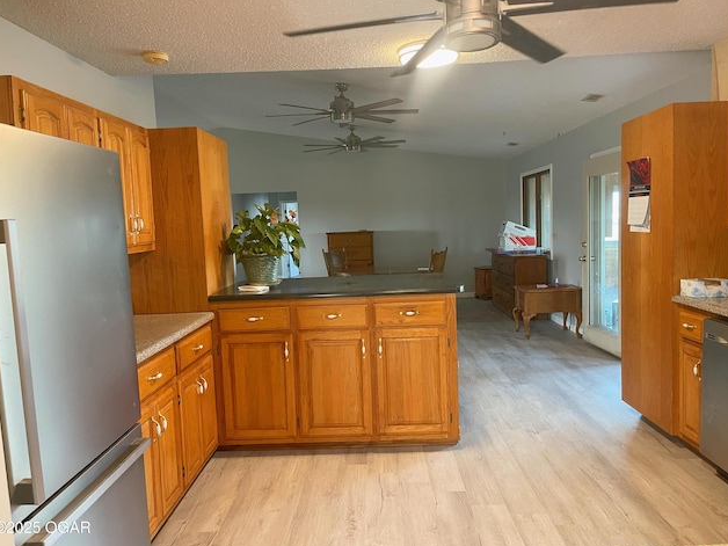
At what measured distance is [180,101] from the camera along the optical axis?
22.2 feet

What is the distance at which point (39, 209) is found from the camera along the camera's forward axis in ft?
4.29

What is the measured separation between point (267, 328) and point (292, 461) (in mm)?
781

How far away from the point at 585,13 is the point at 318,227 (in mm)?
6874

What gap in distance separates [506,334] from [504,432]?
9.33ft

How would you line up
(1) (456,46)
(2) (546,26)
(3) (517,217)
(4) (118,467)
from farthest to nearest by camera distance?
(3) (517,217), (2) (546,26), (1) (456,46), (4) (118,467)

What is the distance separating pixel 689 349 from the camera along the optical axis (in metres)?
2.81

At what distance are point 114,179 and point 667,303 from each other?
287 centimetres

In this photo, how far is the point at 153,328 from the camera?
2.58m

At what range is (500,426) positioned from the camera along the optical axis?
339 cm

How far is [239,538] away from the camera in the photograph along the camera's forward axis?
7.42 feet

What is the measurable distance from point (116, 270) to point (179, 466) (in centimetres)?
120

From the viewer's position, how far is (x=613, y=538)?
215 centimetres

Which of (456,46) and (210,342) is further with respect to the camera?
(210,342)

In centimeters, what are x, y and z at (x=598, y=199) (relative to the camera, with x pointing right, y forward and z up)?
(234, 519, 73)

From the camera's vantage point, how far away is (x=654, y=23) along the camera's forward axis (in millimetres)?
2596

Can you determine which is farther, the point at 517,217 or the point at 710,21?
the point at 517,217

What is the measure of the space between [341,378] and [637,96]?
358 centimetres

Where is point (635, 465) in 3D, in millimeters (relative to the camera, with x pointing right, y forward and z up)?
(1456, 2784, -1031)

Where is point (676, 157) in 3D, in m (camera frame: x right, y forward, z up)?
(1.71, 2.85, 0.63)

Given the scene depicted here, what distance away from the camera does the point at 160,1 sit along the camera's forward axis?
2.20 meters

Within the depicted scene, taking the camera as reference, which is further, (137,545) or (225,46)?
(225,46)

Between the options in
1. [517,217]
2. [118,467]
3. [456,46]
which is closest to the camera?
[118,467]
